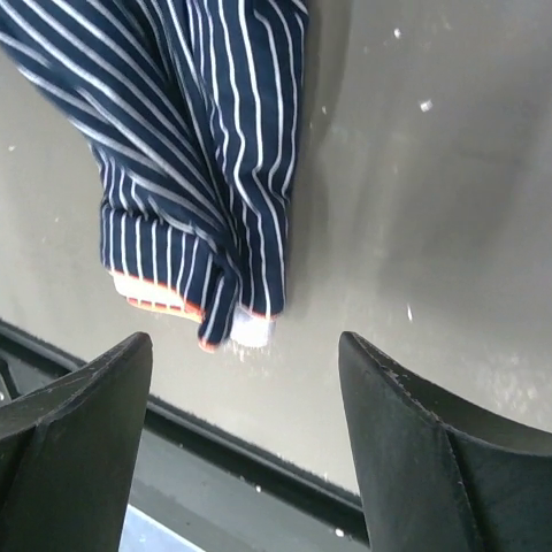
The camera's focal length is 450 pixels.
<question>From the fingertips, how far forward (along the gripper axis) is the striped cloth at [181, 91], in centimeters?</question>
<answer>5.8 centimeters along the approach axis.</answer>
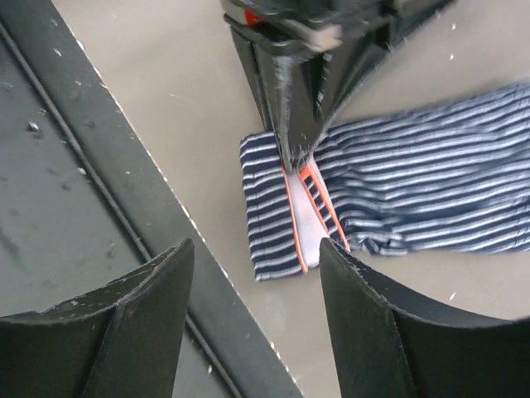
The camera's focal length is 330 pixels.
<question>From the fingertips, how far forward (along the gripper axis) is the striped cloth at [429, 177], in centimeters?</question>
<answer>7.2 centimeters along the approach axis.</answer>
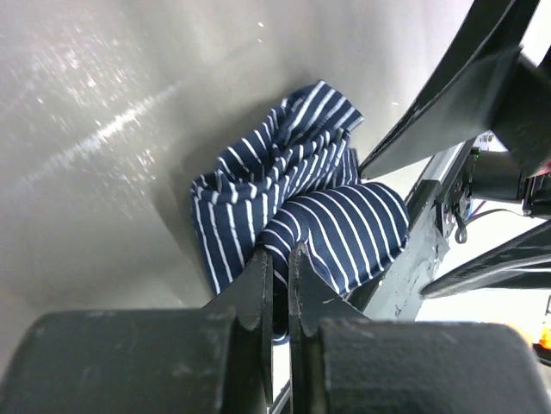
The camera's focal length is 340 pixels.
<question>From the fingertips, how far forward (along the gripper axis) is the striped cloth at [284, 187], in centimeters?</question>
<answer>1.5 centimeters along the approach axis.</answer>
